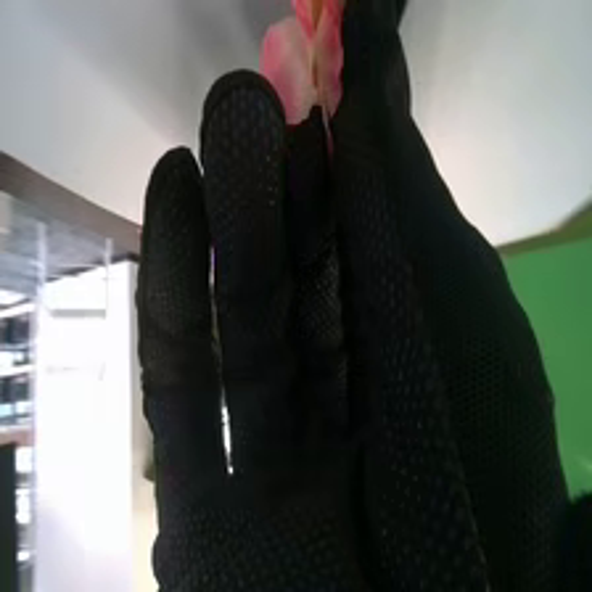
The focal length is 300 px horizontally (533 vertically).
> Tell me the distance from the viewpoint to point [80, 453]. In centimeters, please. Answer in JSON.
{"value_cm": 258.8}
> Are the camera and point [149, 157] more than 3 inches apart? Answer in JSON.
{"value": true}
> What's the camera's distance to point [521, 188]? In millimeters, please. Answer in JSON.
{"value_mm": 208}
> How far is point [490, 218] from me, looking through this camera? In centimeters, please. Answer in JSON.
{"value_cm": 24.3}
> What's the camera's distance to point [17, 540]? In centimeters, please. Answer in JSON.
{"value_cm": 54.4}
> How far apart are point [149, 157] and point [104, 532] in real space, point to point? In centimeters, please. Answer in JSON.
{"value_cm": 309.3}
